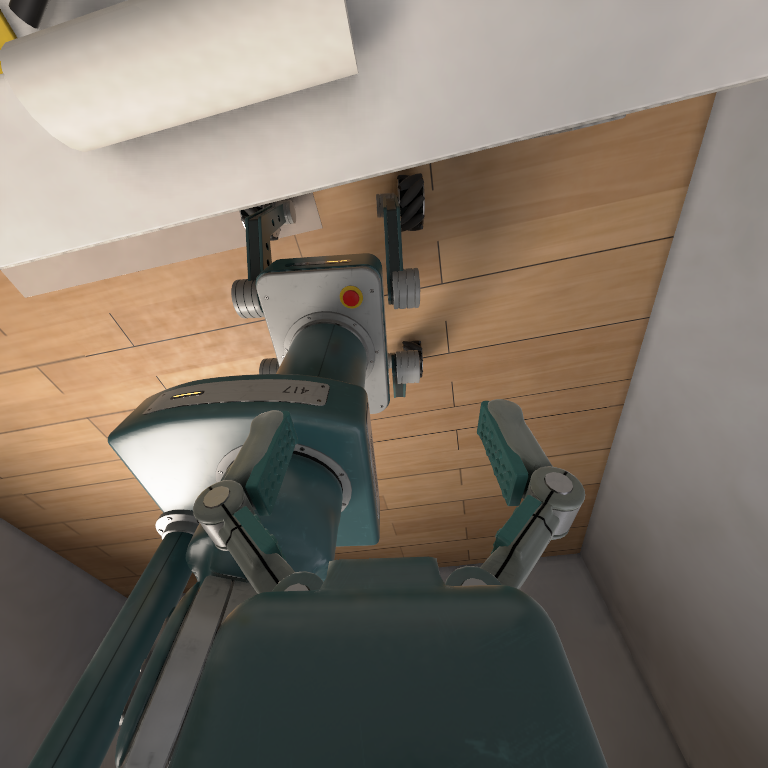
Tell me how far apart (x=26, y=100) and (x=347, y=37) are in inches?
8.43

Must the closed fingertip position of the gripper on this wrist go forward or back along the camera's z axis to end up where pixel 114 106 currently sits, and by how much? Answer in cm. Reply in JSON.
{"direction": "forward", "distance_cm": 9.0}

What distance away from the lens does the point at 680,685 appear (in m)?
1.329

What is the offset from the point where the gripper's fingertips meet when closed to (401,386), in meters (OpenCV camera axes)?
(0.050, -0.006, 0.782)

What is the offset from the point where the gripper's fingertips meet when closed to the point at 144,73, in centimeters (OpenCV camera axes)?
(-15.3, -21.1, 7.8)

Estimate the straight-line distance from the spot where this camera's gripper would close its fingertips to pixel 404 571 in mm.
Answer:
65

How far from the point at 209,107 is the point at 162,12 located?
0.044 m

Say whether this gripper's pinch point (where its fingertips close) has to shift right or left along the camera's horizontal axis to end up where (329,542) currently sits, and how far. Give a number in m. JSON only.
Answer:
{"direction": "left", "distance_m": 0.055}

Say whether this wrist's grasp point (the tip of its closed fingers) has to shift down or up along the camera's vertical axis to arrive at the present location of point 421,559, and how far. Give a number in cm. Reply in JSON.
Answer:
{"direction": "down", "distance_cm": 2.0}

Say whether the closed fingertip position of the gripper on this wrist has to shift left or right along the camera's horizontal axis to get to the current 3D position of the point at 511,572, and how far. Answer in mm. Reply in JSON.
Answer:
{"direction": "right", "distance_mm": 28}

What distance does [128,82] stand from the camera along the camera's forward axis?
200mm

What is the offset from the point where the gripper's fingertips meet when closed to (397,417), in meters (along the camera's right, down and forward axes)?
(0.061, 0.140, 1.305)

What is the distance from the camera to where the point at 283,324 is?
2.200ft

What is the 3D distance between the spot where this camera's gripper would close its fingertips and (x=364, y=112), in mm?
270

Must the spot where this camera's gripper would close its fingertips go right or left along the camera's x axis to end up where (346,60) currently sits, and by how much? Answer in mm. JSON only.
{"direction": "left", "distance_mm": 25}

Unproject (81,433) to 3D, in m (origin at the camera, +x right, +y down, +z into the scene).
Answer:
(-1.435, 0.235, 1.476)

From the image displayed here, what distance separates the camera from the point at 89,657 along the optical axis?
7.175ft

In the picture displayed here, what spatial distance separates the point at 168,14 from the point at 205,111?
0.046 meters

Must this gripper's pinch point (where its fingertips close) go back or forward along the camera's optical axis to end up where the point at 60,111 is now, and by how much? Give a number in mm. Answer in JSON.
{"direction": "forward", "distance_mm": 90}

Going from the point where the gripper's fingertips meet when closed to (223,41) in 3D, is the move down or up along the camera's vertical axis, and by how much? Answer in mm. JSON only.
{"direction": "up", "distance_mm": 222}
